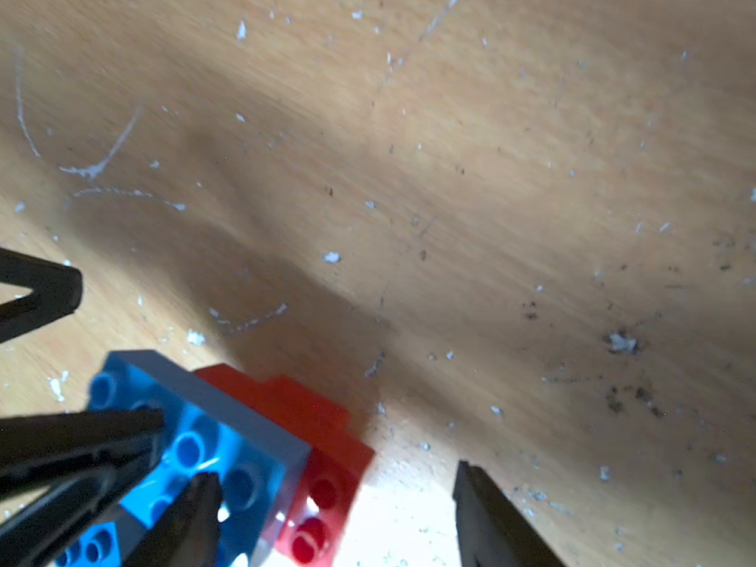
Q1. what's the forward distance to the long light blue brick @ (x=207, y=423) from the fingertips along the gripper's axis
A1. It's 1.3cm.

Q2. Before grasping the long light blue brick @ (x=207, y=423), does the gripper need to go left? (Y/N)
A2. Y

